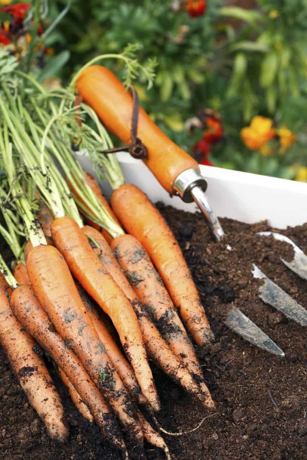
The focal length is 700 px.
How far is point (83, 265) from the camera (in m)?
0.540
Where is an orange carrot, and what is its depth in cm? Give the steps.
Pixel: (78, 329)
Edges: (34, 247), (141, 442)
Apparent span = sqrt((141 - 34)^2 + (442 - 247)^2) = 222 px
Real span: about 16.3 cm
Distance from the camera = focal length * real span / apparent span = 700 * 16.3 / 222 = 51.4 cm
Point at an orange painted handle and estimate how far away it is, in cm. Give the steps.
Pixel: (120, 124)
Edges: (82, 71), (179, 174)
Apparent span = sqrt((179 - 82)^2 + (174 - 71)^2) = 141 px
Real span: about 12.2 cm
Distance from the camera = focal length * real span / apparent span = 700 * 12.2 / 141 = 60.6 cm
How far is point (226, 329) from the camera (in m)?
0.540
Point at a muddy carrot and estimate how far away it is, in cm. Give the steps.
Pixel: (105, 298)
Edges: (59, 218), (159, 408)
Apparent span = sqrt((159 - 59)^2 + (408 - 218)^2) = 215 px
Real span: about 16.3 cm
Distance from the camera = focal length * real span / apparent span = 700 * 16.3 / 215 = 53.1 cm
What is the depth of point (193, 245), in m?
0.595
